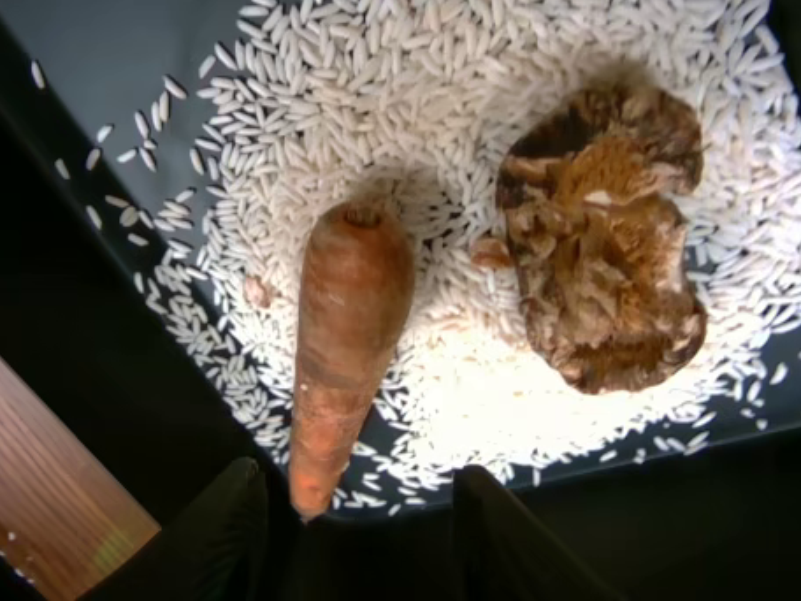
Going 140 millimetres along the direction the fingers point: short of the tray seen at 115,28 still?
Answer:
No
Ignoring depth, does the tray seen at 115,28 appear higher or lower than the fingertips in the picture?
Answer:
Higher
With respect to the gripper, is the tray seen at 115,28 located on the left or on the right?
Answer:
Left
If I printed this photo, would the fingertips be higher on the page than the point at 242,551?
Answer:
Yes
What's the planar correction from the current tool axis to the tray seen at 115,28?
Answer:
58 millimetres to the left and 68 millimetres up
